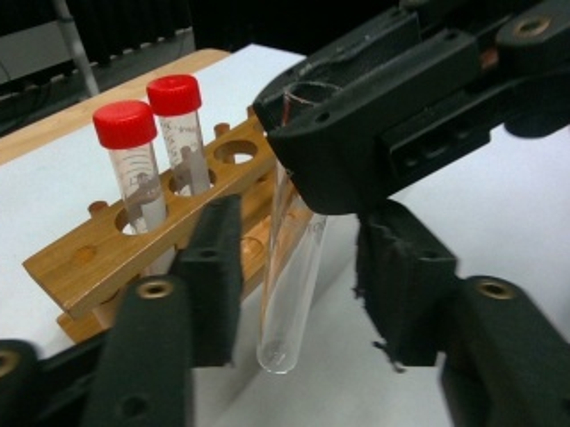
In the depth comparison of pixel column 480, row 127 and the wooden tube rack seen at column 154, row 244, the closer one is pixel column 480, row 127.
Of the pair pixel column 271, row 18 and pixel column 346, row 280, the one farther out is pixel column 271, row 18.
From the viewpoint of this photo, pixel column 244, row 251 is 24.0 cm away.
Depth comparison of pixel column 364, row 137 and pixel column 72, row 36: the farther is pixel column 72, row 36.
